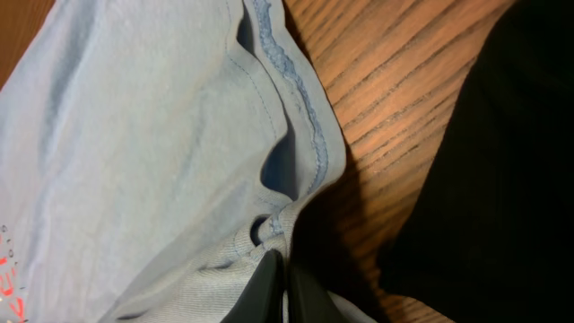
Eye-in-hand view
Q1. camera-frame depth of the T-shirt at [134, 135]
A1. Approximately 19.7 cm.

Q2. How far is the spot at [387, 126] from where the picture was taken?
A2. Approximately 12.0 cm.

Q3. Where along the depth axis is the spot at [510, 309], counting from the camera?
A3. Approximately 10.4 cm.

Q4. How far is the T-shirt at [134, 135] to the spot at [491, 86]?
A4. Approximately 19.8 cm.

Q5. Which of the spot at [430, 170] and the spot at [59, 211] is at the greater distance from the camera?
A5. The spot at [59, 211].

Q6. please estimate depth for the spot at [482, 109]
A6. Approximately 10.0 cm.

